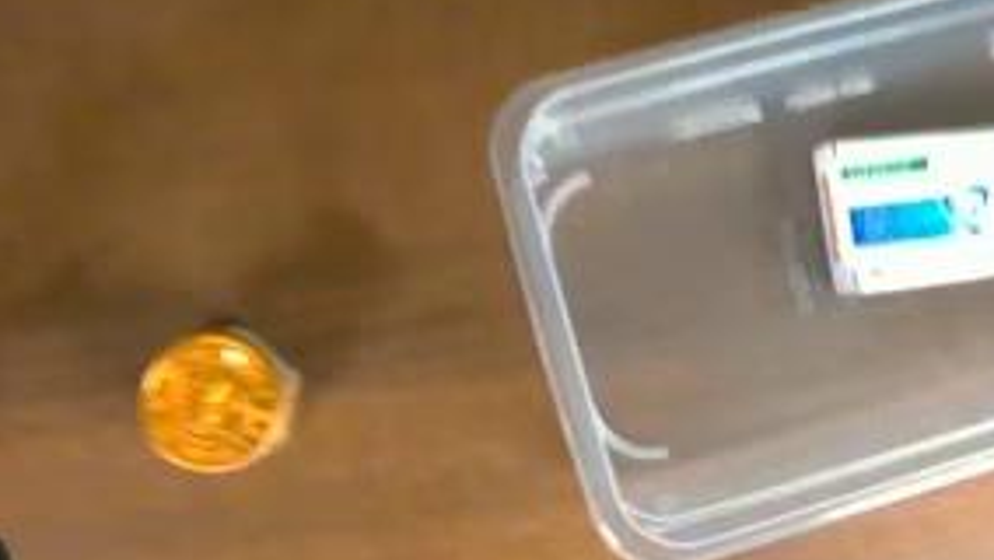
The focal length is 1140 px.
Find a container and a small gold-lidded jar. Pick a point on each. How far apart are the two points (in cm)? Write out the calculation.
Container: at (775, 404), depth: about 40.2 cm
Small gold-lidded jar: at (222, 383), depth: about 32.6 cm
Difference across the image: about 17.2 cm
Depth difference = 40.2 - 32.6 = 7.6 cm
Distance = sqrt(difference across the image^2 + depth difference^2) = sqrt(17.2^2 + 7.6^2) = 18.8 cm
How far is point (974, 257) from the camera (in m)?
0.389
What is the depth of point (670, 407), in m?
0.396
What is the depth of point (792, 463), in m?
0.400
